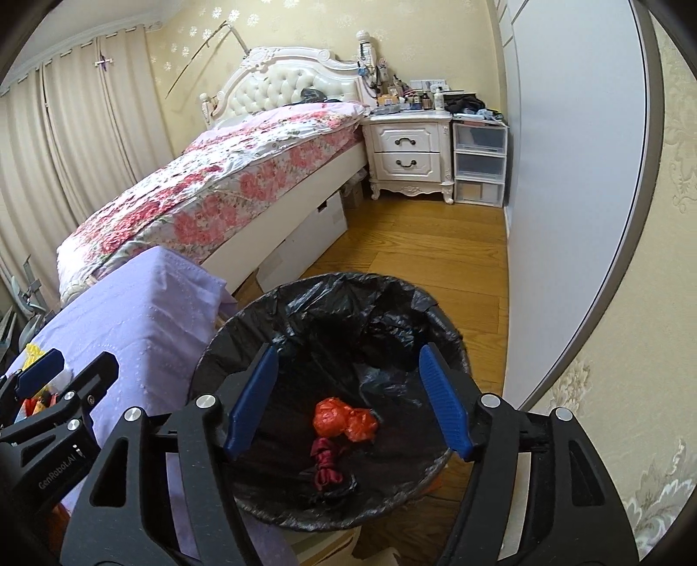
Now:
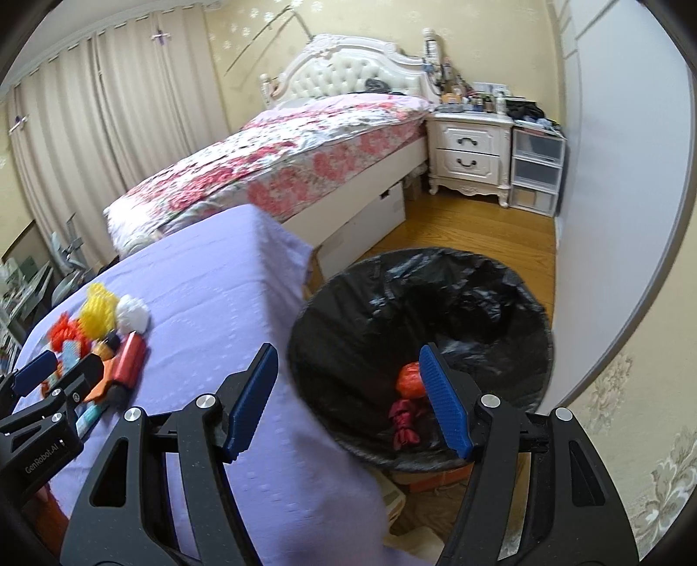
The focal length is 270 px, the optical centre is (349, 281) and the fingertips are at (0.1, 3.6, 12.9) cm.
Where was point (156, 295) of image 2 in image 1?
[77, 352]
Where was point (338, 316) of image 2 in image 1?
[238, 359]
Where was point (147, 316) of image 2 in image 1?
[69, 375]
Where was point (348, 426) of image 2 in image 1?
[257, 473]
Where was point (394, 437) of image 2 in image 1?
[314, 477]
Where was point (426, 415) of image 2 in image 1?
[349, 452]
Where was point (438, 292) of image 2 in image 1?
[345, 321]
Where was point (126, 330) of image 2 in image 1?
[53, 390]
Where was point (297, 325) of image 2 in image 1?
[195, 374]
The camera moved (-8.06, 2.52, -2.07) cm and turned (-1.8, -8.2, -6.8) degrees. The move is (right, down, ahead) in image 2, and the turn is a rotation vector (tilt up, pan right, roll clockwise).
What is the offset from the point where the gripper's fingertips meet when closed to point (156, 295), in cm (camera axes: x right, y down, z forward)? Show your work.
In image 1: (77, 352)
Lens distortion: too large to triangulate
Depth by eye: about 25.5 cm
Right of the camera: about -22.6 cm
Down from the camera: about 1.7 cm
From the fingertips = (right, down, depth) - fingertips = (-22.6, 1.7, 25.5) - (0.1, 3.6, 12.9) = (-22.7, -1.9, 12.6) cm
Is that point where the fingertips would close? no
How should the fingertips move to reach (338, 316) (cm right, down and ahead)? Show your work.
In image 1: (238, 359)
Lens distortion: too large to triangulate
Depth by eye: about 31.6 cm
Right of the camera = (x - centre x) * depth / focal length = (338 - 349) * 31.6 / 270 = -1.3 cm
Down from the camera = (y - centre y) * depth / focal length = (316 - 281) * 31.6 / 270 = 4.1 cm
From the fingertips = (right, down, depth) - fingertips = (-1.3, 4.1, 31.6) - (0.1, 3.6, 12.9) = (-1.4, 0.5, 18.7) cm
Is that point where the fingertips would close? no
